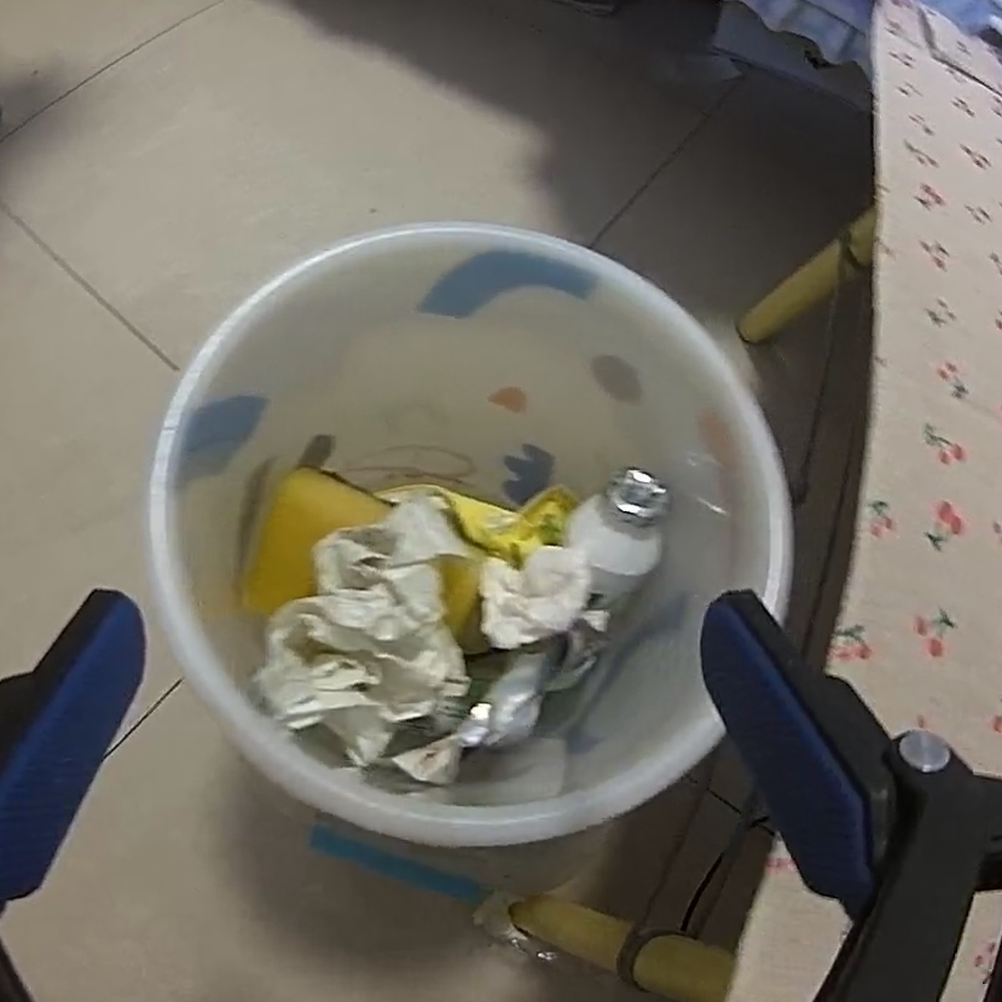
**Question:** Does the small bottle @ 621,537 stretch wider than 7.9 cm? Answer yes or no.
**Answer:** no

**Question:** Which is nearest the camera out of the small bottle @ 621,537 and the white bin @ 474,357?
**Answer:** the small bottle

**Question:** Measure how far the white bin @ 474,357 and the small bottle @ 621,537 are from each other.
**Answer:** about 92 mm

